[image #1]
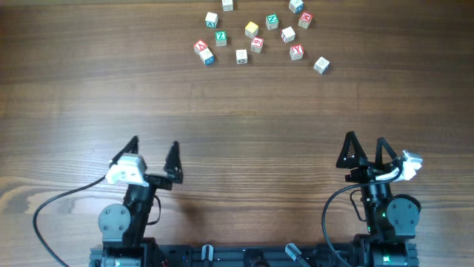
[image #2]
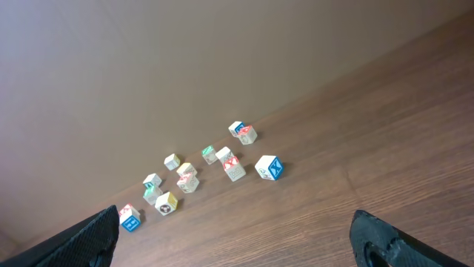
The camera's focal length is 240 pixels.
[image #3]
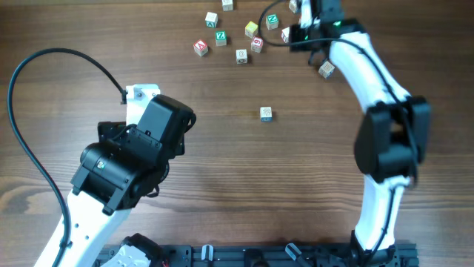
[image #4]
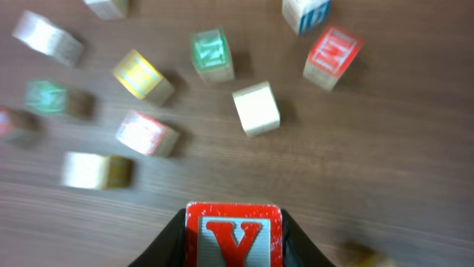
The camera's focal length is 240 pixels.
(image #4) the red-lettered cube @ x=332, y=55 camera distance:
19 centimeters
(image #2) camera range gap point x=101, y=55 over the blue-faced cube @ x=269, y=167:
17 centimeters
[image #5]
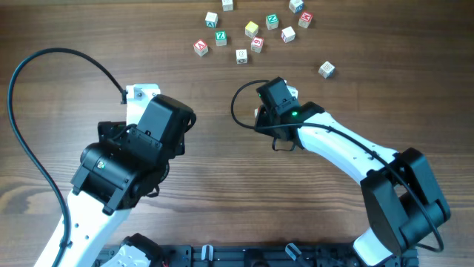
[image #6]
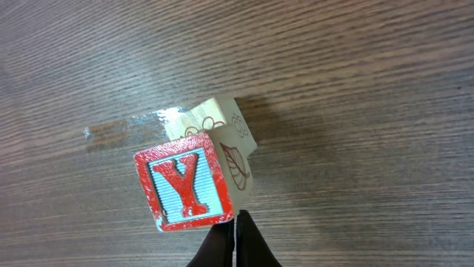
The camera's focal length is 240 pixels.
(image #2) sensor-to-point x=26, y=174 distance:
72 centimeters
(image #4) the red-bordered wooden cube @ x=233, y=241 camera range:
8 centimeters
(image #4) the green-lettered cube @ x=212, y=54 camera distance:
21 centimeters
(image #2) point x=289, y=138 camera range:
48 centimeters
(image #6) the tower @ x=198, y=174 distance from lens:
8 centimeters
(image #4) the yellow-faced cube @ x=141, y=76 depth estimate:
22 centimeters
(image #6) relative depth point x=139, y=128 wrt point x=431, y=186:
4 centimeters
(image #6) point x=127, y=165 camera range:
16 centimeters
